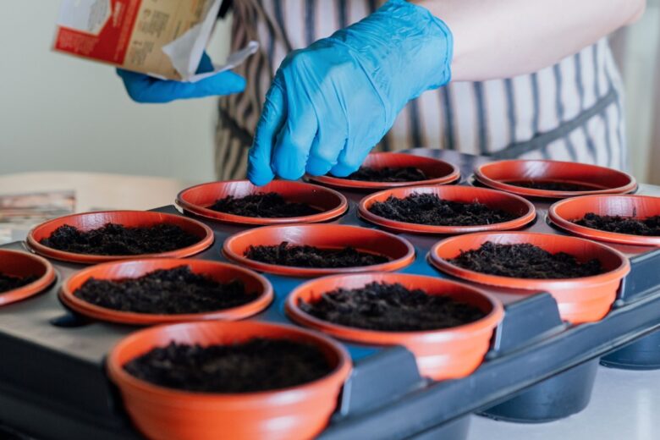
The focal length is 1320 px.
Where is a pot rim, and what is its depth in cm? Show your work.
Pixel: (228, 397)
Edges: (107, 371), (351, 366)
Size in the image = sqrt((351 - 107)**2 + (371 - 366)**2) = 244 px
True size ~ 10.3 cm
Depth = focal length * true size / size in the image = 1320 * 10.3 / 244 = 55.7 cm
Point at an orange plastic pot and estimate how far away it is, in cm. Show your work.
Pixel: (423, 344)
Edges: (289, 295), (489, 339)
Size in the image = sqrt((489 - 289)**2 + (339 - 295)**2) = 205 px
True size ~ 9.9 cm
Depth = focal length * true size / size in the image = 1320 * 9.9 / 205 = 63.7 cm
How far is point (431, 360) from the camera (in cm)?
63.0
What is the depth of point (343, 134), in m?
0.88
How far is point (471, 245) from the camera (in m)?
0.80
